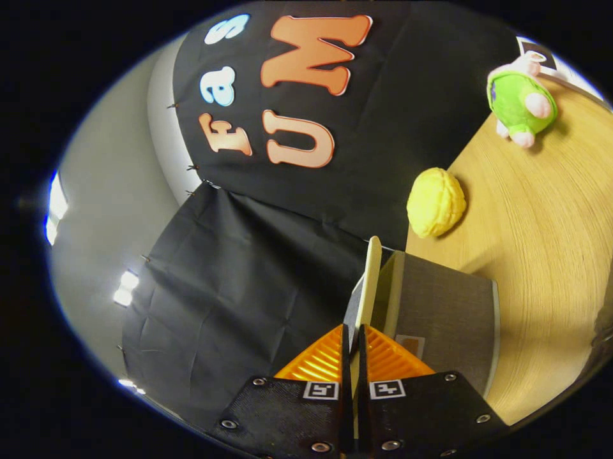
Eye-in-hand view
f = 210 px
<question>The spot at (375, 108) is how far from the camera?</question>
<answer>0.508m</answer>
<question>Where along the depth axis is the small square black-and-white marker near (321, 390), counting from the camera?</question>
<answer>0.059m</answer>
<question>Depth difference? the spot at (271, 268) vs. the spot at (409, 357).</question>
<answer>0.872m</answer>
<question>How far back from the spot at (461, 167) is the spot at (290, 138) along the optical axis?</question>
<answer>0.361m</answer>
